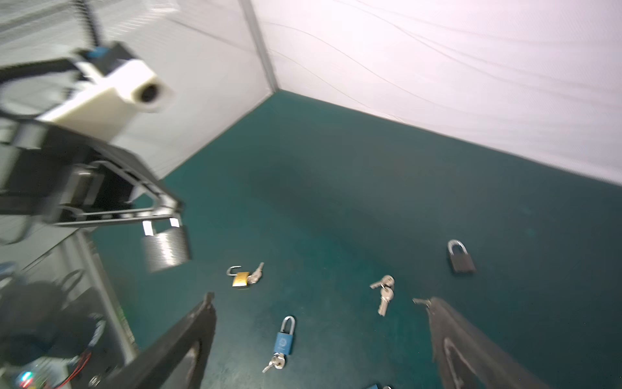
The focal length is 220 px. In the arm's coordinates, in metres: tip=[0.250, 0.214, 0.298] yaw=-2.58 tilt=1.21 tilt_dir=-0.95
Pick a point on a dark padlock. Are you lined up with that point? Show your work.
Dark padlock: at (461, 258)
Going straight down, the gripper lands at: (355, 370)
Offset right in the picture ≈ 0.188 m
Offset up in the picture ≈ 0.131 m
Picture right, in the arm's axes = (cos(yaw), sin(yaw)) = (cos(-2.58), sin(-2.58)) = (-0.846, -0.533)
Picture up, in the arm's axes = (-sin(yaw), cos(yaw)) = (0.533, -0.846)
Move = offset right · picture right + offset up · picture up = 0.188 · (-0.846, -0.533) + 0.131 · (0.533, -0.846) = (-0.089, -0.211) m
Goal = tip + move = (0.250, 0.214) + (-0.089, -0.211) = (0.161, 0.003) m
Length of the move = √((-0.089)² + (-0.211)²) = 0.229 m
Lined up (within 0.02 m)? 0.229 ≥ 0.02, so no
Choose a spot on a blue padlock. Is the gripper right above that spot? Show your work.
Blue padlock: at (283, 338)
Going straight down, the gripper lands at: (355, 370)
Offset right in the picture ≈ -0.105 m
Offset up in the picture ≈ 0.038 m
Picture right, in the arm's axes = (cos(yaw), sin(yaw)) = (cos(-2.58), sin(-2.58)) = (-0.846, -0.533)
Picture up, in the arm's axes = (-sin(yaw), cos(yaw)) = (0.533, -0.846)
Move = offset right · picture right + offset up · picture up = -0.105 · (-0.846, -0.533) + 0.038 · (0.533, -0.846) = (0.109, 0.024) m
Goal = tip + move = (0.250, 0.214) + (0.109, 0.024) = (0.359, 0.238) m
Length of the move = √(0.109² + 0.024²) = 0.112 m
Lined up (within 0.02 m)? 0.112 ≥ 0.02, so no
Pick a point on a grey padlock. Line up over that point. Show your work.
Grey padlock: at (167, 250)
Going straight down, the gripper lands at: (355, 370)
Offset right in the picture ≈ -0.130 m
Offset up in the picture ≈ 0.057 m
Picture right, in the arm's axes = (cos(yaw), sin(yaw)) = (cos(-2.58), sin(-2.58)) = (-0.846, -0.533)
Picture up, in the arm's axes = (-sin(yaw), cos(yaw)) = (0.533, -0.846)
Move = offset right · picture right + offset up · picture up = -0.130 · (-0.846, -0.533) + 0.057 · (0.533, -0.846) = (0.140, 0.021) m
Goal = tip + move = (0.250, 0.214) + (0.140, 0.021) = (0.390, 0.235) m
Length of the move = √(0.140² + 0.021²) = 0.142 m
Already lined up (within 0.02 m)? 0.142 ≥ 0.02, so no
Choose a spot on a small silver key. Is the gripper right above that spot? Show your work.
Small silver key: at (256, 276)
Going straight down, the gripper lands at: (355, 370)
Offset right in the picture ≈ -0.170 m
Offset up in the picture ≈ 0.133 m
Picture right, in the arm's axes = (cos(yaw), sin(yaw)) = (cos(-2.58), sin(-2.58)) = (-0.846, -0.533)
Picture up, in the arm's axes = (-sin(yaw), cos(yaw)) = (0.533, -0.846)
Move = offset right · picture right + offset up · picture up = -0.170 · (-0.846, -0.533) + 0.133 · (0.533, -0.846) = (0.215, -0.022) m
Goal = tip + move = (0.250, 0.214) + (0.215, -0.022) = (0.465, 0.192) m
Length of the move = √(0.215² + (-0.022)²) = 0.216 m
Lined up (within 0.02 m)? 0.216 ≥ 0.02, so no
